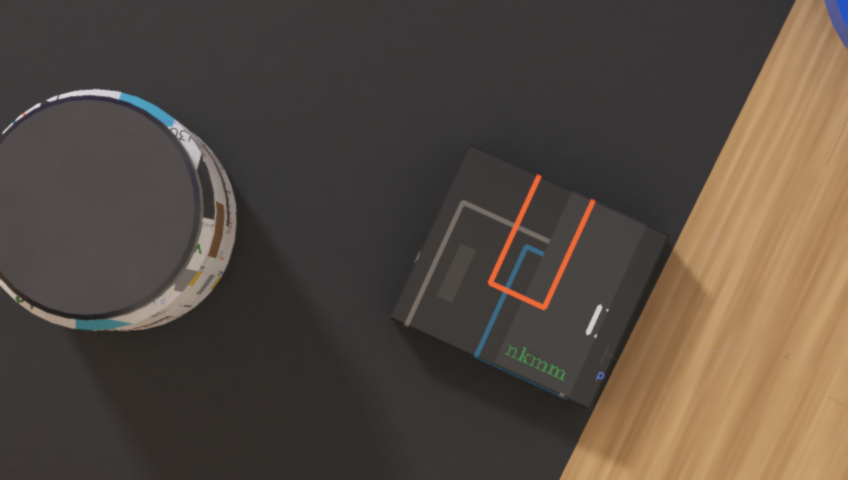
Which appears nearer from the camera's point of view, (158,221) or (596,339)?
(158,221)

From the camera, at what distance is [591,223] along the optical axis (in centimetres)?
105.5

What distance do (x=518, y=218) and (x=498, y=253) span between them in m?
0.016

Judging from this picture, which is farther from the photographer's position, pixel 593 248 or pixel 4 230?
pixel 593 248

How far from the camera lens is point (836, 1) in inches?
41.53

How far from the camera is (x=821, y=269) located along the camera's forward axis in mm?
1082

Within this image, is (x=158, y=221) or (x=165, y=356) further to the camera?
(x=165, y=356)

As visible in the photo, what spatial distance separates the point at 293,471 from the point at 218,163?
0.128 m

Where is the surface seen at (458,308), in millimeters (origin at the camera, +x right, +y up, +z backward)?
(14, -27, -1055)

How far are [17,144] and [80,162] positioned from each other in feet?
0.077

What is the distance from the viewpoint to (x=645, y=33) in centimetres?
108.6

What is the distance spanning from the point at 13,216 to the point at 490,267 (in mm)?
197

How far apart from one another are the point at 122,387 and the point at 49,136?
155mm

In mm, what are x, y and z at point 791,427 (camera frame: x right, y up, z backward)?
(148, -75, -1080)

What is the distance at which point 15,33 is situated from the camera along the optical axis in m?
1.089

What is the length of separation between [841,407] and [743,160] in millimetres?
107

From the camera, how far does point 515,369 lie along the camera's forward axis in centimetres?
105.4

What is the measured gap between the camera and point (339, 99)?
108.7 centimetres

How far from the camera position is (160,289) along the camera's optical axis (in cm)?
96.2

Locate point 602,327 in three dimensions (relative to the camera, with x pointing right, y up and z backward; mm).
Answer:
(70, -34, -1054)

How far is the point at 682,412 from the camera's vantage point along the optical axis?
1.081m
